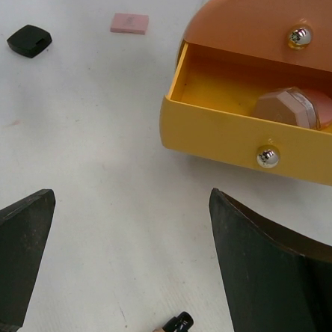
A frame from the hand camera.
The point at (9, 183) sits 414 millimeters from the camera.
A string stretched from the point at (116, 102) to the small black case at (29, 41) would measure 230 millimeters.
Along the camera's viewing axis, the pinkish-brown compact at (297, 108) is 296 millimeters out.
